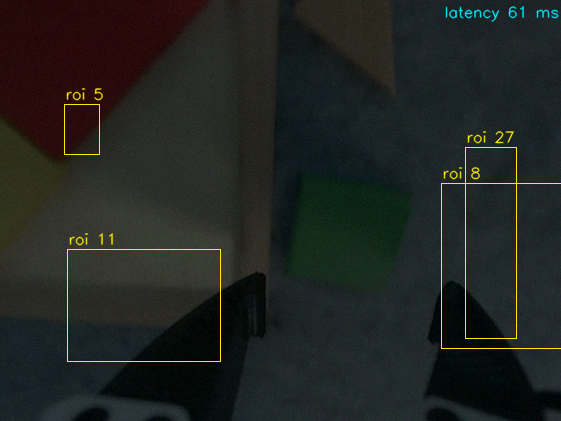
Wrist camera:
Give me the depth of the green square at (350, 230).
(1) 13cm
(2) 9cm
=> (1) 13cm
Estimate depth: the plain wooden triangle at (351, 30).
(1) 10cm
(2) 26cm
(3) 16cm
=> (1) 10cm
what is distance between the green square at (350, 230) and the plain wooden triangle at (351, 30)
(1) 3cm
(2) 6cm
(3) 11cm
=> (2) 6cm
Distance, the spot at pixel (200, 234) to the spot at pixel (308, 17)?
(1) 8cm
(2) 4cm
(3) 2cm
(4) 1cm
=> (1) 8cm
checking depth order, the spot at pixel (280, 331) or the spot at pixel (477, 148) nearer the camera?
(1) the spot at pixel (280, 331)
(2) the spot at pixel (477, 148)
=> (2) the spot at pixel (477, 148)
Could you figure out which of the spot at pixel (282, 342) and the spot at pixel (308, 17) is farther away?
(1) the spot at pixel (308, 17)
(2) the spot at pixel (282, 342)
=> (2) the spot at pixel (282, 342)
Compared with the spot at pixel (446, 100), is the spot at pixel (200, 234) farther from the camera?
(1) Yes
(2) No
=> (1) Yes
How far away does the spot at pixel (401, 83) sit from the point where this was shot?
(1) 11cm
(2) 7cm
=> (1) 11cm
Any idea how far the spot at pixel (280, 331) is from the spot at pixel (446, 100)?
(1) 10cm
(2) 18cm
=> (1) 10cm
